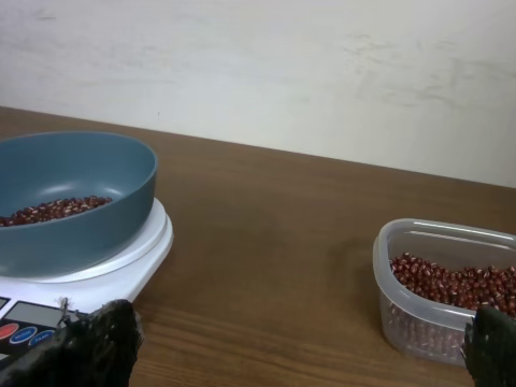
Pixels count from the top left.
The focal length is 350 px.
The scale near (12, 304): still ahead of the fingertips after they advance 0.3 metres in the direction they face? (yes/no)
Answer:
No
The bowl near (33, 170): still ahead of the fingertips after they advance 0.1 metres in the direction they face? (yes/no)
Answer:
Yes
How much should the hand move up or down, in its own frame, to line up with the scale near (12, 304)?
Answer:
Down 11.5 centimetres
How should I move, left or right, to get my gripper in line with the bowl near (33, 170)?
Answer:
Left
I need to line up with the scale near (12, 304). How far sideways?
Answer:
Left 22.5 centimetres
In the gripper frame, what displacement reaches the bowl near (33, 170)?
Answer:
Left 27.0 centimetres; down 5.0 centimetres; forward 24.5 centimetres
